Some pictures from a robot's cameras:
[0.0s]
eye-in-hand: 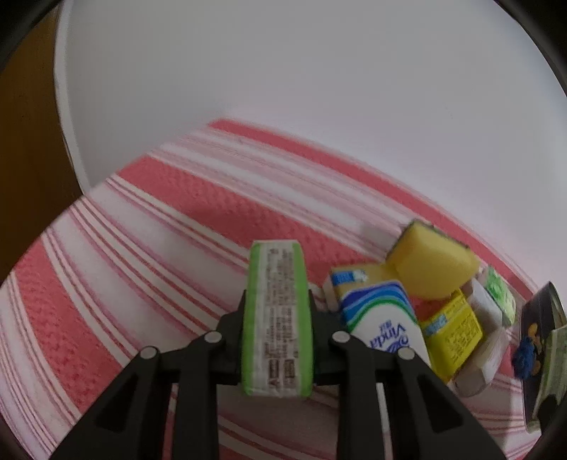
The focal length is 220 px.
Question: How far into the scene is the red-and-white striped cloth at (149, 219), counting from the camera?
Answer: About 0.190 metres

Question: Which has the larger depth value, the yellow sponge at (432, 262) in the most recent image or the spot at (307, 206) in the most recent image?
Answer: The spot at (307, 206) in the most recent image

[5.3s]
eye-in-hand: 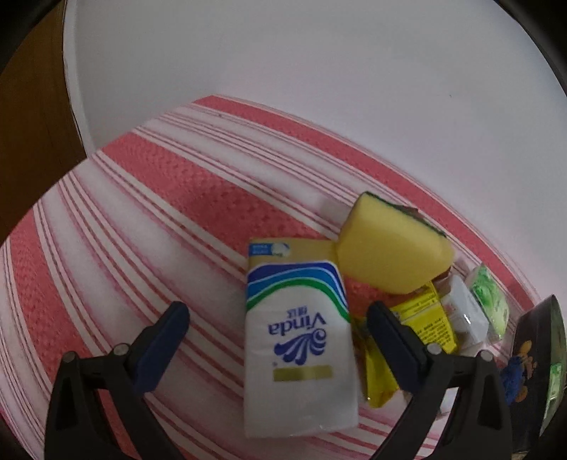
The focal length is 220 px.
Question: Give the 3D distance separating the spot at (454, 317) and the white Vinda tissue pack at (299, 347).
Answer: About 0.143 metres

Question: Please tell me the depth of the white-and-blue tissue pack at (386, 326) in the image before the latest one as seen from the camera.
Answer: About 0.107 metres

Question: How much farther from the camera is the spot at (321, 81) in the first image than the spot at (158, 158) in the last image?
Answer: 0.052 metres

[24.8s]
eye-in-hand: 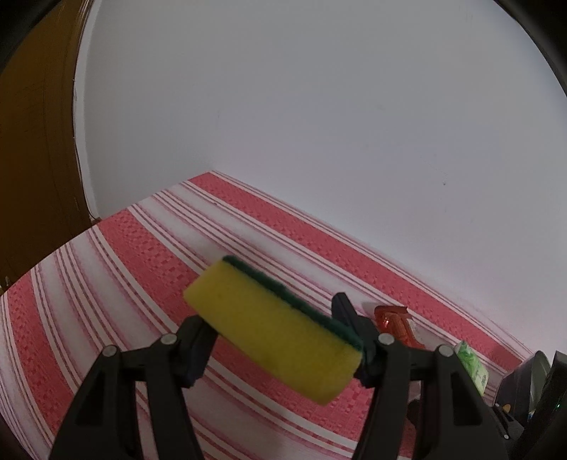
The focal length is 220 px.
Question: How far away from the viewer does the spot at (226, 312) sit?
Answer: About 0.083 metres

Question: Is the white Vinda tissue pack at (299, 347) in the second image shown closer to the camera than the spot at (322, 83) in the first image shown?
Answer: Yes

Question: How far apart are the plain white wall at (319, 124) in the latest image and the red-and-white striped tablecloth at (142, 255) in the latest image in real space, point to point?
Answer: About 0.280 metres

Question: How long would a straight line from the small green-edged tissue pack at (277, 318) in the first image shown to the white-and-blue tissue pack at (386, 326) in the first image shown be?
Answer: About 0.069 metres

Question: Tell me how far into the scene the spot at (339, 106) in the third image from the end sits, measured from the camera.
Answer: About 0.280 metres

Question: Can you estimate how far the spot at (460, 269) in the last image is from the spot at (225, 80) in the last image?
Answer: About 0.498 metres

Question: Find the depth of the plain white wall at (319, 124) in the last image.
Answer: About 0.272 metres

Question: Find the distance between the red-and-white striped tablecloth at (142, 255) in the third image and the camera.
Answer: About 0.204 metres

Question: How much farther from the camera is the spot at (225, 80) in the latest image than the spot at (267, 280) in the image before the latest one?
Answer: 0.181 metres

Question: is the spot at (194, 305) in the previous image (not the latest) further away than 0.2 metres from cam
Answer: No

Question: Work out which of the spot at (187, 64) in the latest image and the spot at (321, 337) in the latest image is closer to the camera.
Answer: The spot at (321, 337) in the latest image

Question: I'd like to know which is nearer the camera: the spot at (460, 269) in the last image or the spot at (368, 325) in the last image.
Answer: The spot at (368, 325) in the last image

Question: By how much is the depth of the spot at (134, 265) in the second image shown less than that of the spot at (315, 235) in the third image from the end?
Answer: 0.075 metres

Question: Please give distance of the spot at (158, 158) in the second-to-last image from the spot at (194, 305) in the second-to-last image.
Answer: About 0.177 metres

